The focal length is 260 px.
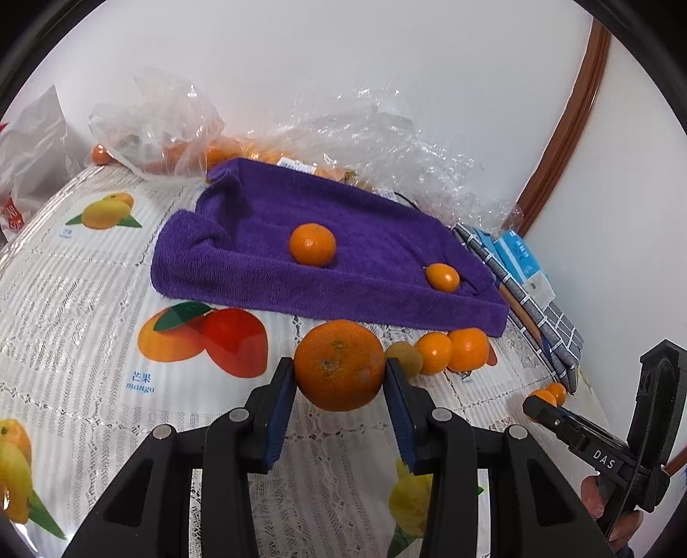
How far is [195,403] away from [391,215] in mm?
354

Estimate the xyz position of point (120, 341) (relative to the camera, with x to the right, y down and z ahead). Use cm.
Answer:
(-12.8, 2.5, 11.3)

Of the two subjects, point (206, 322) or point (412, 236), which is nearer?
point (206, 322)

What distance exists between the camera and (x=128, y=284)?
0.461 ft

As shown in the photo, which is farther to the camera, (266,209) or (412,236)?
(412,236)

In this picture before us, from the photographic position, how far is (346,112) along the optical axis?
38.1 centimetres

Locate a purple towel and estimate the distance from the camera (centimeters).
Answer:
(257, 266), 15.3 centimeters

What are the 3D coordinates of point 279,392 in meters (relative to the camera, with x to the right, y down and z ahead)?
(-0.022, 0.034, 0.090)

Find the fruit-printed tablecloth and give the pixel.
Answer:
[77, 300]

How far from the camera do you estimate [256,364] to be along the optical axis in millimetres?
146

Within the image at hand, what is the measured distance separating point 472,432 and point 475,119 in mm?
629

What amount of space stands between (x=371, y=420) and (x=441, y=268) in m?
0.198

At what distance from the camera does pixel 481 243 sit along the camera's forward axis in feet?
1.195

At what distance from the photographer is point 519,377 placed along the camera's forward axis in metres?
0.245

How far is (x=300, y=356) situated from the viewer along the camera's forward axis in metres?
0.110

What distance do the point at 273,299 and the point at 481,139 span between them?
604 millimetres

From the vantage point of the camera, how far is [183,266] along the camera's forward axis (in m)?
0.137

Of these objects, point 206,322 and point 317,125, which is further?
point 317,125

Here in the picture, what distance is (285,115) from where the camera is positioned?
363 mm
